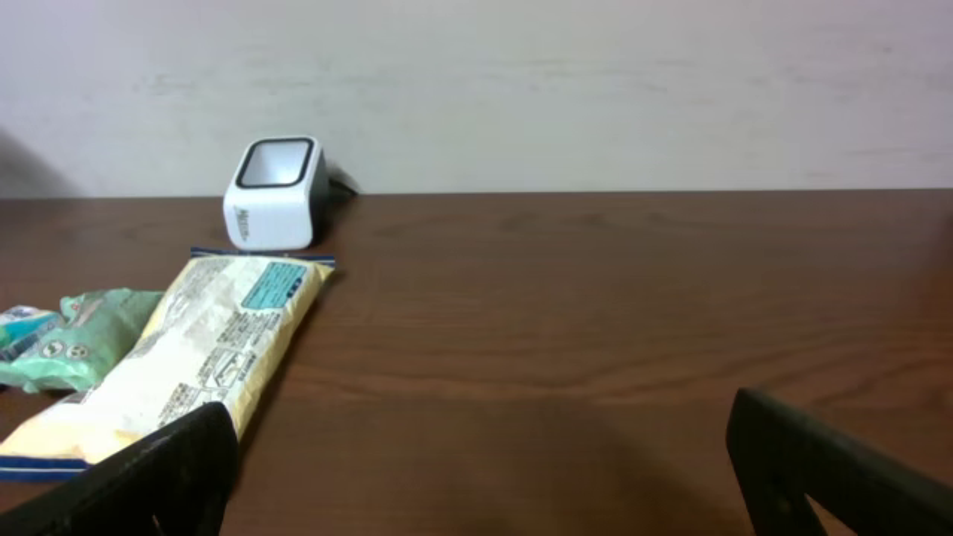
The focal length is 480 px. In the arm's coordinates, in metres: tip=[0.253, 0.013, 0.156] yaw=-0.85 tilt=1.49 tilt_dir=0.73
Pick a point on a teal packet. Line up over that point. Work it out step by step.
Teal packet: at (75, 355)
Where the gripper would land: below the picture
Error right in the picture: about -0.276 m
Error up in the picture: about 0.185 m
Picture right, in the arm's axes = (cos(yaw), sin(yaw)) = (cos(-0.85), sin(-0.85)) = (0.660, -0.751)
Picture up, in the arm's axes = (-sin(yaw), cos(yaw)) = (0.751, 0.660)
Move = error right * picture right + error up * picture up = -0.276 * (0.660, -0.751) + 0.185 * (0.751, 0.660) = (-0.043, 0.329) m
Target = tip + move = (0.253, 0.013) + (-0.043, 0.329) = (0.210, 0.342) m
Length of the move = sqrt((-0.043)^2 + 0.329^2) = 0.332 m
Lined up to begin with (within 0.02 m)? 0.332 >= 0.02, so no
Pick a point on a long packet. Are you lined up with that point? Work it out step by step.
Long packet: at (203, 358)
Where the gripper would land: below the picture
Error right in the picture: about -0.186 m
Error up in the picture: about 0.181 m
Picture right, in the arm's axes = (cos(yaw), sin(yaw)) = (cos(-0.85), sin(-0.85)) = (0.660, -0.751)
Picture up, in the arm's axes = (-sin(yaw), cos(yaw)) = (0.751, 0.660)
Move = error right * picture right + error up * picture up = -0.186 * (0.660, -0.751) + 0.181 * (0.751, 0.660) = (0.013, 0.259) m
Target = tip + move = (0.253, 0.013) + (0.013, 0.259) = (0.266, 0.272) m
Length of the move = sqrt(0.013^2 + 0.259^2) = 0.259 m
Lined up (within 0.02 m)? 0.259 >= 0.02, so no
